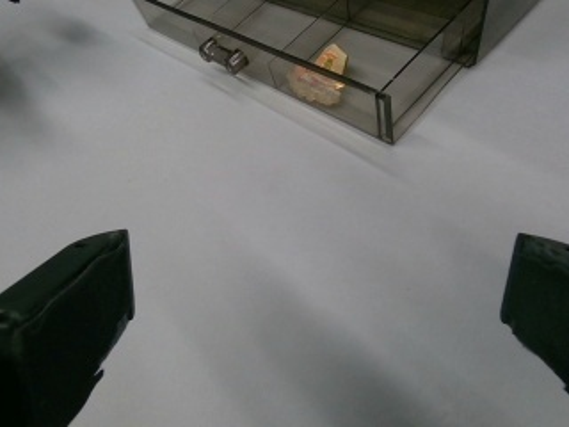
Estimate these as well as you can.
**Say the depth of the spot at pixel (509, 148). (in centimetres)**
Approx. 17 cm

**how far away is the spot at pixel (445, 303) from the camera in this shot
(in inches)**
Approx. 5 in

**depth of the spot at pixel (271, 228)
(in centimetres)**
Approx. 17 cm

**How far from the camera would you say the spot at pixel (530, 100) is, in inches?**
Approx. 7 in

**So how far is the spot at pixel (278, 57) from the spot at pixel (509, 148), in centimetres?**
Approx. 11 cm

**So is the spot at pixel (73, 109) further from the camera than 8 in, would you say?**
Yes

